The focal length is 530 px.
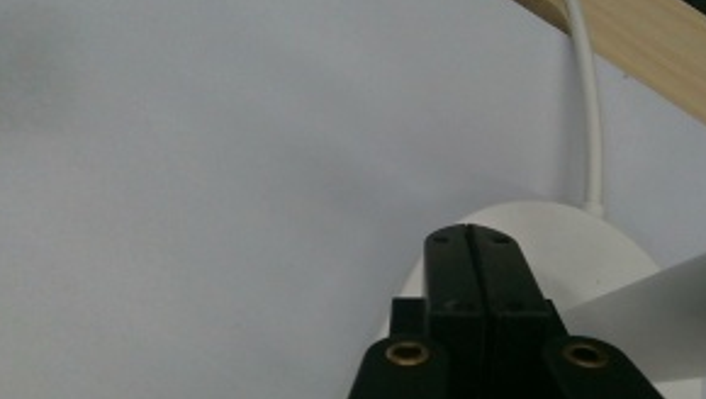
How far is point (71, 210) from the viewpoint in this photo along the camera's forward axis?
18.5cm

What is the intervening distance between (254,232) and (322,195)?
2.8 centimetres

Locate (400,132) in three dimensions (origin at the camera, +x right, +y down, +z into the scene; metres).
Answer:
(0.019, -0.026, 0.210)

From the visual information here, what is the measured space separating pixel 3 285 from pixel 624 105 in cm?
24.6

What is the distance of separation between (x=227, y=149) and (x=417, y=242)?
7.7 centimetres

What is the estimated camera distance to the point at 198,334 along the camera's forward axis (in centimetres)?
17.3

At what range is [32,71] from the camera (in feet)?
0.667

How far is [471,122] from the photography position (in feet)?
0.708

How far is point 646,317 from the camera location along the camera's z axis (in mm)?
109

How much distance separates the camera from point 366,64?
0.221 meters

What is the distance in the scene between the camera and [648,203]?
21.0 cm

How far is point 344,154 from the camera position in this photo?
0.204 m

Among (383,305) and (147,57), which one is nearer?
(383,305)

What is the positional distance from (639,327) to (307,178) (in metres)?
0.124

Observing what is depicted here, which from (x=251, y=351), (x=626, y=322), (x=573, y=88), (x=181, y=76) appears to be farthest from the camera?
(x=573, y=88)

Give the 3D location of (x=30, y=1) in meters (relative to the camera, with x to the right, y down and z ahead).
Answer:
(-0.119, -0.073, 0.214)

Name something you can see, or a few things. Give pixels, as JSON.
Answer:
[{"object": "white cord", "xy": [590, 96]}]

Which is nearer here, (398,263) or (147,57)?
(398,263)
